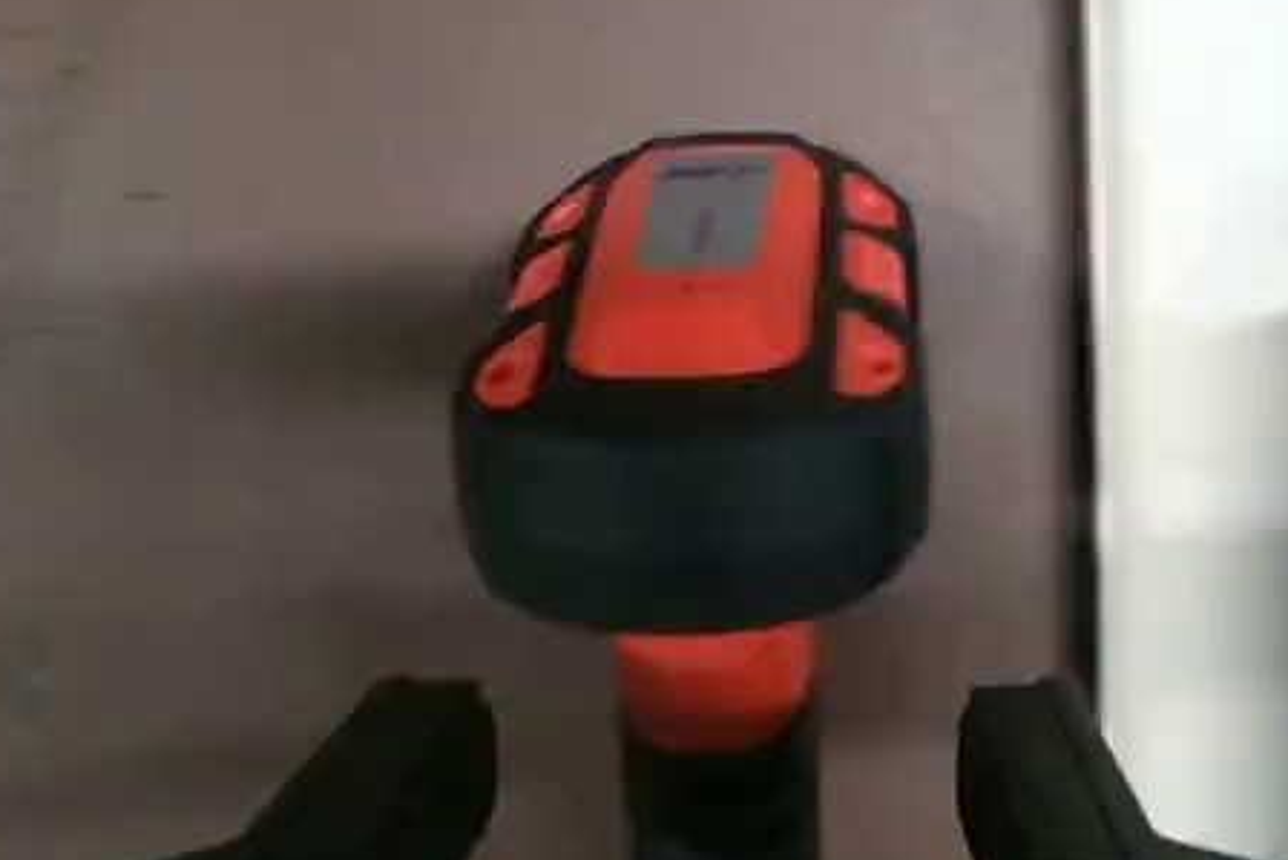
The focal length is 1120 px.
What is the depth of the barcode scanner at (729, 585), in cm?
14.7
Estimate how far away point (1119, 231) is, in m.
0.225
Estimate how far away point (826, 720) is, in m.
0.239
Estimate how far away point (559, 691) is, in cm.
23.9
